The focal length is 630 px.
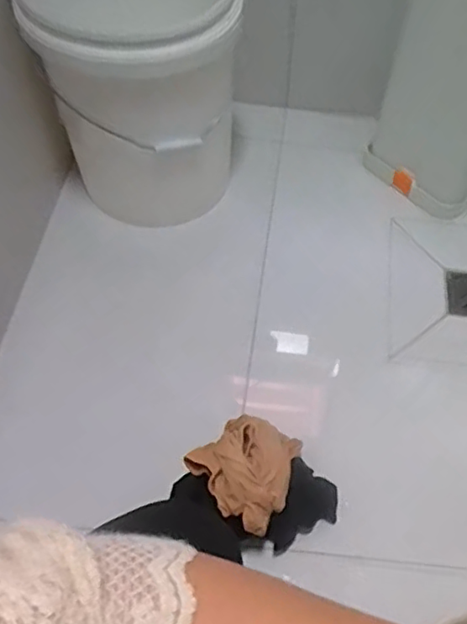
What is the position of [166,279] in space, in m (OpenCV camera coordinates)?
(-0.107, -0.050, 1.043)

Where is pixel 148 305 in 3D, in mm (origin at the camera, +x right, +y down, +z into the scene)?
(-134, -8, 1020)

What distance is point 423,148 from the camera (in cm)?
115.3

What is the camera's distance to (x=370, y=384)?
95.7 cm

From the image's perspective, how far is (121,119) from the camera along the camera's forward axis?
0.945 m

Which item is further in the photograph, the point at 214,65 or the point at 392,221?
the point at 392,221

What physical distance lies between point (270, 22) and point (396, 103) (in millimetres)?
283

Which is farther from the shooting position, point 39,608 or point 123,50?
point 123,50

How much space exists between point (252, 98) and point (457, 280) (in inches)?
22.15

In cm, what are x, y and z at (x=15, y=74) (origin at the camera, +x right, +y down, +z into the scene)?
(-33.5, -36.5, 104.3)

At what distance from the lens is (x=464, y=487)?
0.869m

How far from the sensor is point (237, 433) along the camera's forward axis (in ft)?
2.571

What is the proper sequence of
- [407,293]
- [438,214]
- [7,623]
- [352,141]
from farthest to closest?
[352,141] > [438,214] > [407,293] > [7,623]

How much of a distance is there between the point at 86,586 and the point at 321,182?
3.500ft

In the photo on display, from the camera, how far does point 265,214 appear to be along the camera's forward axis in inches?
45.53

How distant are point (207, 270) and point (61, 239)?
243 mm

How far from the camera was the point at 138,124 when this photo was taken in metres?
0.957

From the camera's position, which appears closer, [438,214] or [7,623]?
[7,623]

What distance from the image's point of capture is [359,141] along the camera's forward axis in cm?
129.6

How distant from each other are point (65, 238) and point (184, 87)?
1.041ft

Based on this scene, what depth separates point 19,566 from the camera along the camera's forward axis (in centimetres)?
23.8

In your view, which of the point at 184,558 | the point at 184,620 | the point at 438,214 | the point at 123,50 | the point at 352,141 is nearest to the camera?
the point at 184,620

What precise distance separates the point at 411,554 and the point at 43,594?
0.704m
